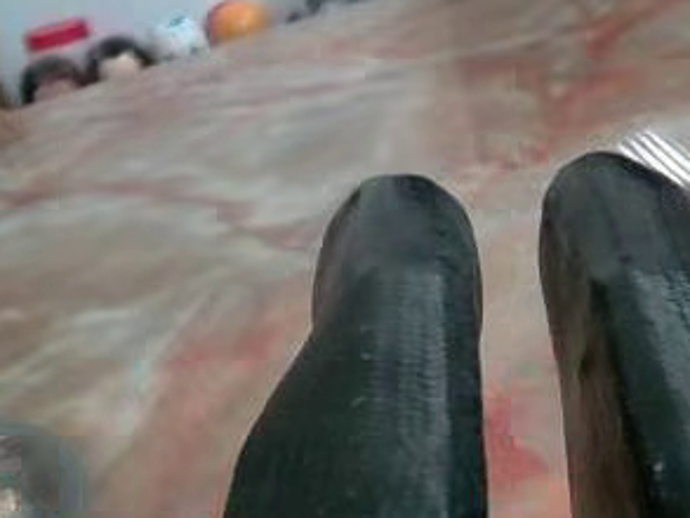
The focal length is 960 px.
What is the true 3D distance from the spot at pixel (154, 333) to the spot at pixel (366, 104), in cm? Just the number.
28.9
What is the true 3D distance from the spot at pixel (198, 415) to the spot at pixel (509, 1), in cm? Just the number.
59.9
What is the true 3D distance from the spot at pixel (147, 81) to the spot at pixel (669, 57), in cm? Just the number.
52.3
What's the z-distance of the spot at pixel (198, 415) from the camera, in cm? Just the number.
36.3
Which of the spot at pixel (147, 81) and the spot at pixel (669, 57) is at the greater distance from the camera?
spot at pixel (147, 81)
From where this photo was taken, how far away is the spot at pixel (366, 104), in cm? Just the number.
66.8
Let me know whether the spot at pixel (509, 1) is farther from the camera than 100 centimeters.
No.
